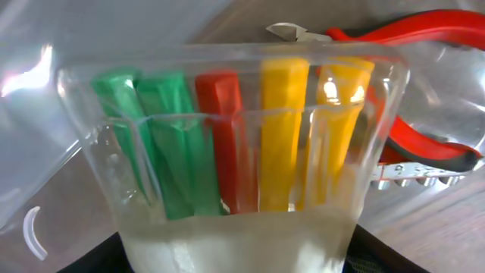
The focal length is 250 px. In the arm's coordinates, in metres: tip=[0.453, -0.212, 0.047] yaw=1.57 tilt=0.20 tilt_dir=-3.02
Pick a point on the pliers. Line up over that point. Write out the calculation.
Pliers: pixel (449, 26)
Where the gripper would land: (243, 171)
Error right in the picture ≈ 0.090 m
Error up in the picture ≈ 0.078 m
Picture right, in the arm's axes = (cos(yaw), sin(yaw)) = (cos(1.57), sin(1.57)) = (0.001, 1.000)
Picture up, in the arm's axes = (-sin(yaw), cos(yaw)) = (-1.000, 0.001)
Move = error right × picture right + error up × picture up = 0.090 × (0.001, 1.000) + 0.078 × (-1.000, 0.001) = (-0.078, 0.090) m
Target = tip + move = (0.453, -0.212) + (-0.078, 0.090) = (0.375, -0.122) m
Length of the move = √((-0.078)² + 0.090²) = 0.119 m
Lined up before moving (within 0.02 m)? 0.119 ≥ 0.02, so no
